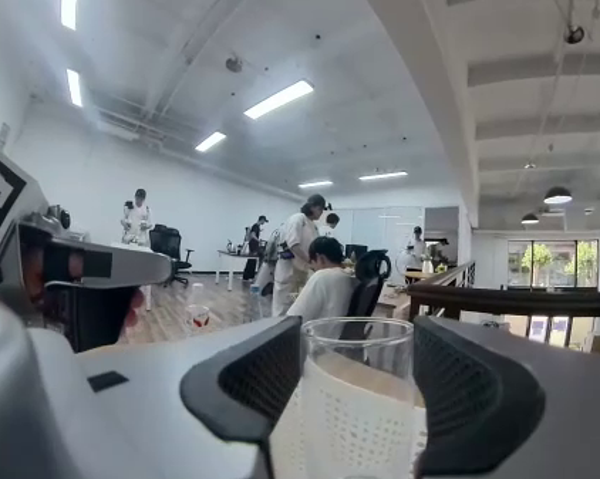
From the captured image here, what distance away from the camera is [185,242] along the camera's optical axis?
5215 millimetres

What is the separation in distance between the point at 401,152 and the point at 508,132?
251.3 cm

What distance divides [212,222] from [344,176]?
387.8cm

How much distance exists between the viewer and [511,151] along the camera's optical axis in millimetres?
2951

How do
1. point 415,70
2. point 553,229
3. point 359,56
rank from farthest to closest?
point 553,229
point 359,56
point 415,70

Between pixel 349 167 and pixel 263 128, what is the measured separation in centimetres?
271.5

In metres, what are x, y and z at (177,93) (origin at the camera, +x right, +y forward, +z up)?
(-2.477, 3.457, 2.616)

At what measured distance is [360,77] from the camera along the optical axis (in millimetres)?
2565

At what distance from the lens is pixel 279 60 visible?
251.8 centimetres

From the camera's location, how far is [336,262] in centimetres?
121.3

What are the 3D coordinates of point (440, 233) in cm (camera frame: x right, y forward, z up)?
(327.1, 437.1, 7.2)

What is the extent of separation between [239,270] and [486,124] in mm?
6616

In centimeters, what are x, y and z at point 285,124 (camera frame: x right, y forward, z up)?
(-41.0, 431.5, 244.6)

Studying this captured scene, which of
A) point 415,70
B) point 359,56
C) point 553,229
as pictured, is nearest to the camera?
point 415,70

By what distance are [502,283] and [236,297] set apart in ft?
20.012

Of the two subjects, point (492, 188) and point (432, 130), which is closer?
point (432, 130)

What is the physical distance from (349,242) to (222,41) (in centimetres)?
503.1

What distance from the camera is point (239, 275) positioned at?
5.908 meters

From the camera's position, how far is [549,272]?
294.3 centimetres

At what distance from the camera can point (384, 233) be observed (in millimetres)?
5113

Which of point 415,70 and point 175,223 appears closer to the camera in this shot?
point 415,70

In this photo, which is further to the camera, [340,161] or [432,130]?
[340,161]

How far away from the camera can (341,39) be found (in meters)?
1.963
